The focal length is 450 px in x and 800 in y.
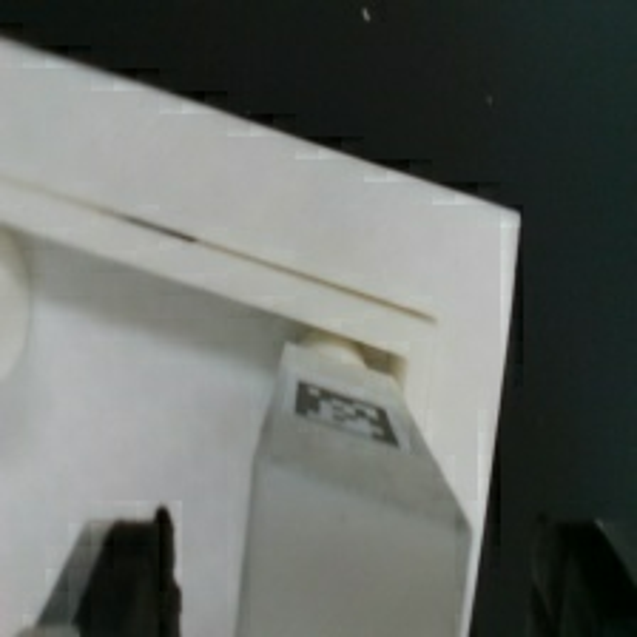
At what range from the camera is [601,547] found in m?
0.076

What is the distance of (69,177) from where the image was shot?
120mm

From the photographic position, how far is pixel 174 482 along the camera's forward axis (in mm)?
152

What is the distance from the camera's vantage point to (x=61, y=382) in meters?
0.149

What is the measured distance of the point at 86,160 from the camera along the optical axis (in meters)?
0.119

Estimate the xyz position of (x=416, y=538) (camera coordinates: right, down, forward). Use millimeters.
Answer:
(13, 17, 62)

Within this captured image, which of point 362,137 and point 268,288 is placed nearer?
point 268,288

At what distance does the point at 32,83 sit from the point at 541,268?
157 millimetres

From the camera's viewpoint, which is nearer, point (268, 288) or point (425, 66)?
point (268, 288)

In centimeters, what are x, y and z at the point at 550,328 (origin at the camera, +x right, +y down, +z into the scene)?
(7.8, 0.3, 15.5)

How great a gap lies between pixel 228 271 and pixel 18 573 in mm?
100

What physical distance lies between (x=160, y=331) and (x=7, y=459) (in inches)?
2.23

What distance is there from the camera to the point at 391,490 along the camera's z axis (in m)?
0.066

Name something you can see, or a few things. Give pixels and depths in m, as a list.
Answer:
- leg [356,499]: 0.062 m
- panel [200,200]: 0.121 m

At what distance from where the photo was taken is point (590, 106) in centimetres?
15.1

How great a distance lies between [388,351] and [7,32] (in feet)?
0.435

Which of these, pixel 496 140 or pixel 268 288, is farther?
pixel 496 140

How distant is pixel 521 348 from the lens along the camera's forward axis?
0.508 ft
